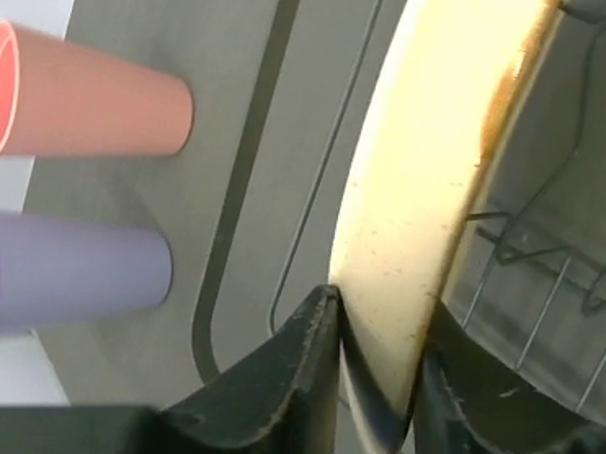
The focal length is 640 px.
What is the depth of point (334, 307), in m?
0.125
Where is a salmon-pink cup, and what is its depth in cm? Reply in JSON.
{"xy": [77, 111], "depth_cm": 40.7}
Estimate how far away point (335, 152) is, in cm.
37.2
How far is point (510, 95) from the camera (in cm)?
9.3
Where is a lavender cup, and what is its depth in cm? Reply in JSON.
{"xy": [61, 270], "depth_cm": 42.1}
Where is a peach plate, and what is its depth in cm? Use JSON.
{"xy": [453, 120], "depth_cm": 9.9}
